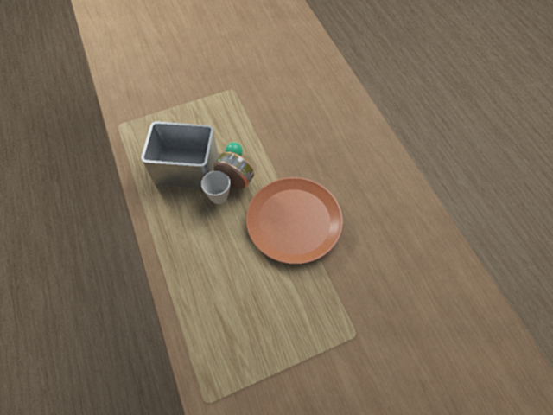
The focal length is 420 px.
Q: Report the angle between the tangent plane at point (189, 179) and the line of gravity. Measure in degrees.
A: approximately 0°
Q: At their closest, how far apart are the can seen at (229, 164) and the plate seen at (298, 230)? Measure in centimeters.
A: approximately 2.3 cm
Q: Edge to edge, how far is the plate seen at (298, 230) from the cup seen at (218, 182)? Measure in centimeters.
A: approximately 5.0 cm
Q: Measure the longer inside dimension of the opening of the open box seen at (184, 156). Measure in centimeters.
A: approximately 12.5 cm
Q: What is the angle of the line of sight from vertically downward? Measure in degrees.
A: approximately 28°
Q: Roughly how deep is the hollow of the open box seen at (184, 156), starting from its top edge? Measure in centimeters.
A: approximately 8.4 cm
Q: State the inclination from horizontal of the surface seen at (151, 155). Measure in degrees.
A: approximately 90°
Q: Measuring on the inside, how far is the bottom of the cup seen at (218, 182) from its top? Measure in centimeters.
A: approximately 5.6 cm
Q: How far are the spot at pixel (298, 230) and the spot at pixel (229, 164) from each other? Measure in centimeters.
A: approximately 19.4 cm
